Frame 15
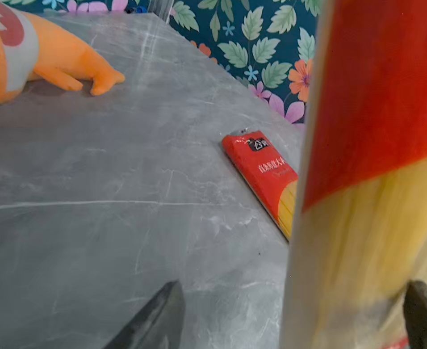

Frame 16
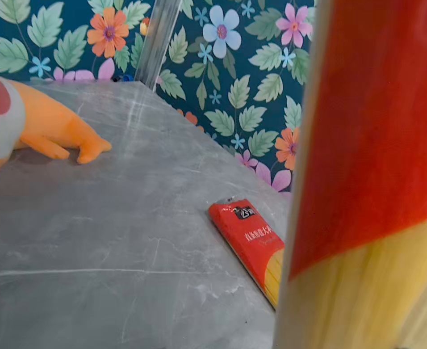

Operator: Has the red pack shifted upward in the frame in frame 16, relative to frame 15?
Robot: No
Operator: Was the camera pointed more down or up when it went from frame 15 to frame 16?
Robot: Up
